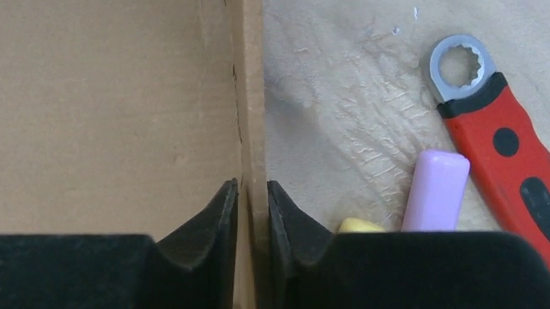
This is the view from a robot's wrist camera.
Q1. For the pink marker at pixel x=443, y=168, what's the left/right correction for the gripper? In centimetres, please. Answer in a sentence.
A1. Laterally, the pink marker at pixel x=443, y=168 lies away from the gripper tips by 8.7cm right.

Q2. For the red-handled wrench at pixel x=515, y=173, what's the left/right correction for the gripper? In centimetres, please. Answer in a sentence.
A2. Laterally, the red-handled wrench at pixel x=515, y=173 lies away from the gripper tips by 12.4cm right.

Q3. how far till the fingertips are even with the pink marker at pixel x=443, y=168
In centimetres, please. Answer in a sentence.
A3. In the gripper's forward direction, the gap from the tips to the pink marker at pixel x=443, y=168 measures 1.4cm.

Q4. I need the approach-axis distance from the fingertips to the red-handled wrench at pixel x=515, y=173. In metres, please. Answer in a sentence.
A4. Along the tool axis, the red-handled wrench at pixel x=515, y=173 sits beyond the tool tip by 0.015m.

